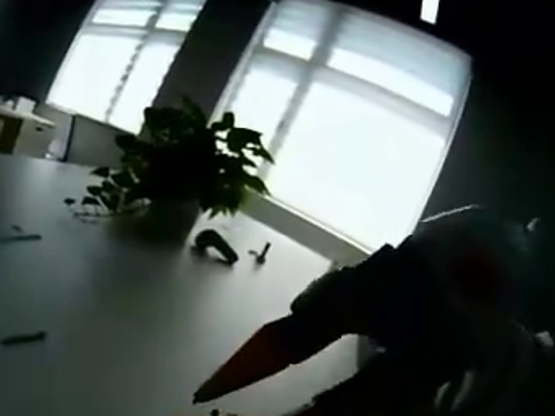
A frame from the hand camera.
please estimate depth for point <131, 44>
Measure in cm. 320 centimetres
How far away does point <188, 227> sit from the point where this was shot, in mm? 887 millimetres
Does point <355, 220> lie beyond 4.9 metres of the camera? no
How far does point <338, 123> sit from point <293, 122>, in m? 0.35 metres
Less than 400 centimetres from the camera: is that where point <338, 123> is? yes
